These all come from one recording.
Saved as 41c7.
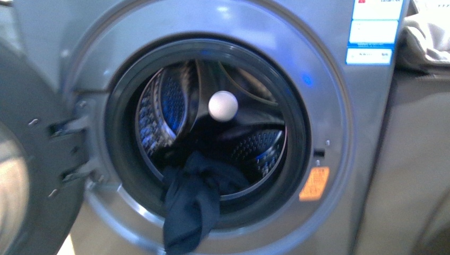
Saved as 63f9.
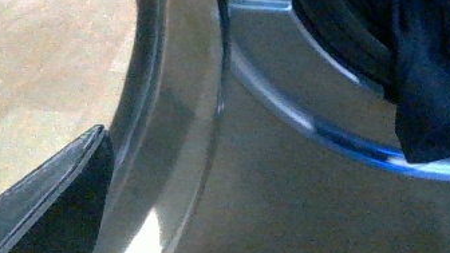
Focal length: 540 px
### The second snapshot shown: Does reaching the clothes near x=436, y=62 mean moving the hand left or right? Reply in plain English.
It's right for the clothes near x=436, y=62.

